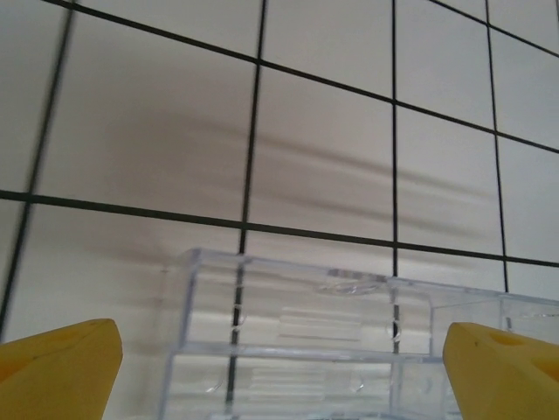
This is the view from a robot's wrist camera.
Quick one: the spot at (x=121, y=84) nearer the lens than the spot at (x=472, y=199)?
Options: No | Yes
Yes
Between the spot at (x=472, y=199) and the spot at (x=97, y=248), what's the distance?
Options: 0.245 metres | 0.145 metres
0.245 metres
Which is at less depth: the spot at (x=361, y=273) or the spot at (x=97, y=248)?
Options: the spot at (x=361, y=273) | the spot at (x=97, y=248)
the spot at (x=97, y=248)
